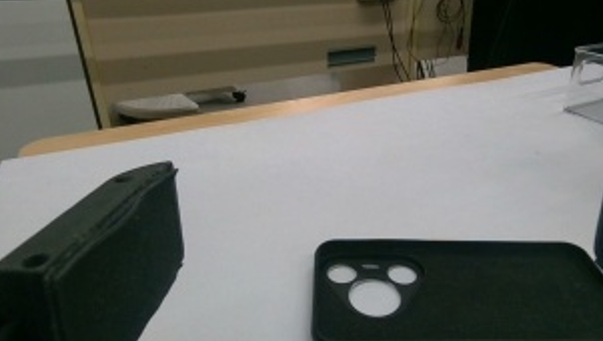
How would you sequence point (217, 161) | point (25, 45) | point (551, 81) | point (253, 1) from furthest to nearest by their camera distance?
1. point (253, 1)
2. point (25, 45)
3. point (551, 81)
4. point (217, 161)

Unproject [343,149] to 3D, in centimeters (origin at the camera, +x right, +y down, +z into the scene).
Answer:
(4.1, -2.0, 41.2)

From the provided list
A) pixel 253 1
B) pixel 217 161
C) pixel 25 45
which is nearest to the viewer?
pixel 217 161

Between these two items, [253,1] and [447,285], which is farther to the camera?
[253,1]

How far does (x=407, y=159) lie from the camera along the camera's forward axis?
38.9cm

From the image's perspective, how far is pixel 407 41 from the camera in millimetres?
1732

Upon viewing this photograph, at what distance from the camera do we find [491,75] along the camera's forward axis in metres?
0.654

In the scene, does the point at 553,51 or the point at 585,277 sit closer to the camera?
the point at 585,277

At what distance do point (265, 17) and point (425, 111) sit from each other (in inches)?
44.57

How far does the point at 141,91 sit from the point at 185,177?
47.29 inches

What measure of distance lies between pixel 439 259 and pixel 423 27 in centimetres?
165.8

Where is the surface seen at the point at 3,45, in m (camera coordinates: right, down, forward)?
(-0.802, -0.340, 1.230)

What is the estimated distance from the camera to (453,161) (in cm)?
38.3

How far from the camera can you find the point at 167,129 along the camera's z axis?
504 millimetres

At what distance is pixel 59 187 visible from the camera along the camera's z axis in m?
0.361

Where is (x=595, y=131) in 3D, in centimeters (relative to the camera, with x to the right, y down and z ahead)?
(31.0, -4.1, 42.8)

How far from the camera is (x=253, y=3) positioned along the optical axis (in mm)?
1450

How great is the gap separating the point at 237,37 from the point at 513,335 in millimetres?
1421

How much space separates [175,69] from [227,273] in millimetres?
1319

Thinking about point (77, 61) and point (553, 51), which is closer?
point (77, 61)

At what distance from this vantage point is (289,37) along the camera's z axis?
61.17 inches

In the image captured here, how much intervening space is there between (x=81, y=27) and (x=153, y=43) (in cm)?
19.9

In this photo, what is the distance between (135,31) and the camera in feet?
4.474
